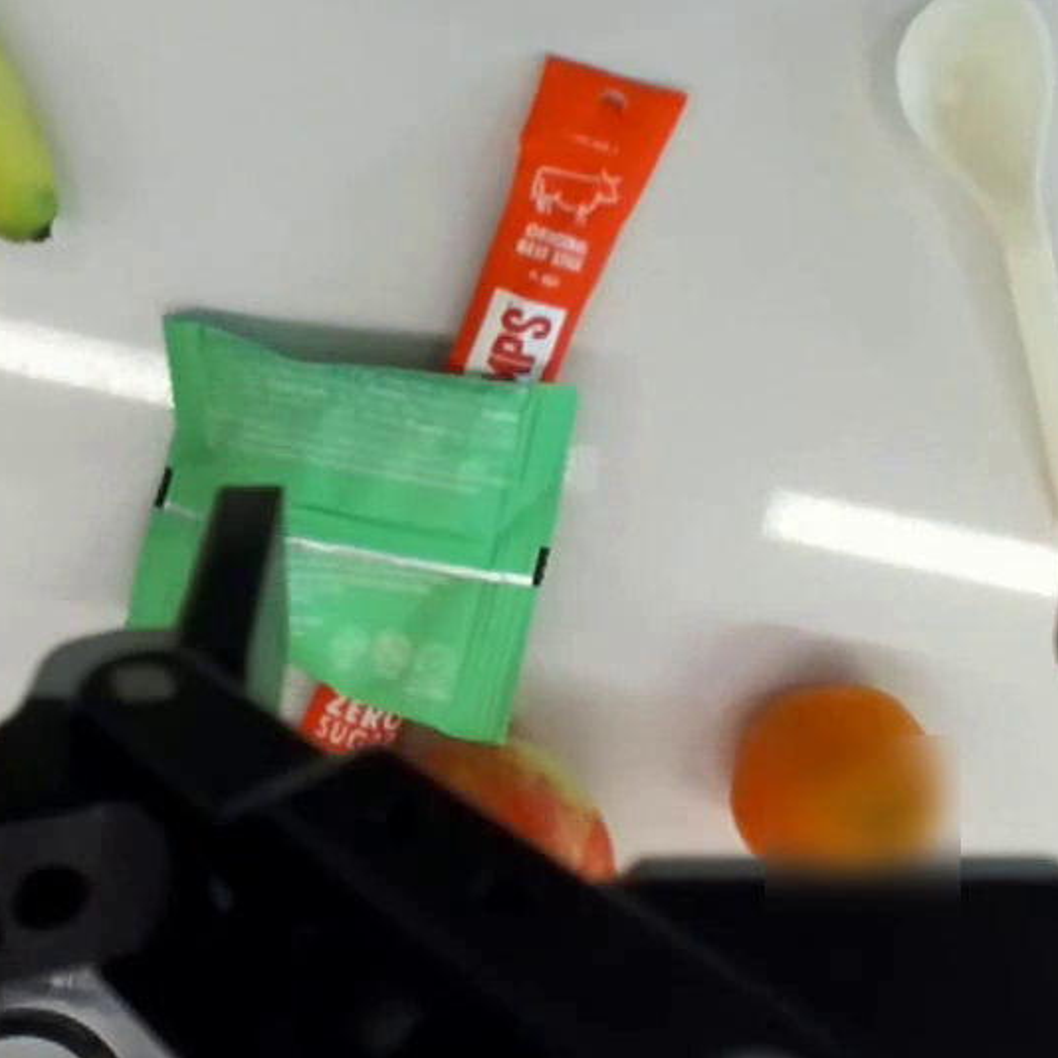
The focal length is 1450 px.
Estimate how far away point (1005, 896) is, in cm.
9.5
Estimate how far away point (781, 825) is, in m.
0.364
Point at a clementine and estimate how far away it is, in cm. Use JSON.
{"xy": [829, 767], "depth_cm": 36.2}
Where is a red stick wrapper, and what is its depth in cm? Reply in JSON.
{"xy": [575, 205], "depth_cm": 34.2}
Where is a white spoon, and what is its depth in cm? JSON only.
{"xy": [1001, 157], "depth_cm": 34.7}
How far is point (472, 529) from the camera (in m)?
0.347
